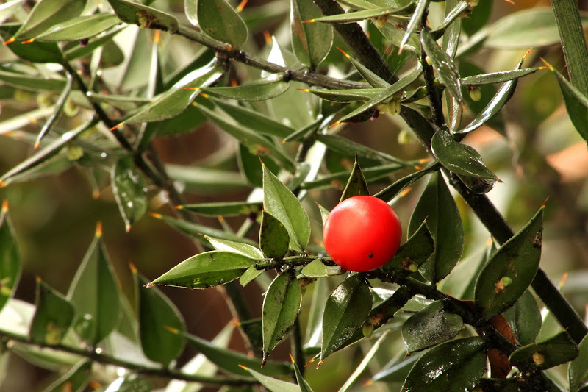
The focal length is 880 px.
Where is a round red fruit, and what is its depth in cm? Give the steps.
Position in the image: (361, 233)
Edge pixels: (325, 248), (398, 218)
Apparent span = √((398 - 325)² + (248 - 218)²) = 79 px
Actual span ≈ 1.2 cm
Distance = focal length × actual span / apparent span = 880 × 1.2 / 79 = 13.4 cm
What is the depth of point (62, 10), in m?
0.171
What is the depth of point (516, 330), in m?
0.165
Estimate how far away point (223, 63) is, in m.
0.164
